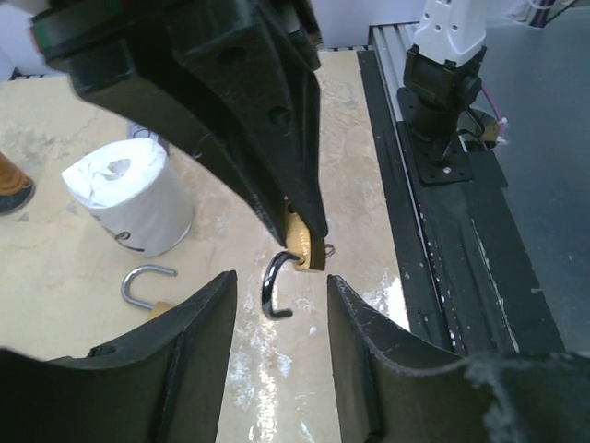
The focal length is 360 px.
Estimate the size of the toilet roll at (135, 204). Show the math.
Physical size: about 14.5 cm
Opposite edges: (104, 147), (162, 253)
Size in pixels = sqrt((162 - 104)^2 + (253 - 147)^2) = 121 px
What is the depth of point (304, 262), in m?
0.174
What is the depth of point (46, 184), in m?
0.549
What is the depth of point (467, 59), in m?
0.393
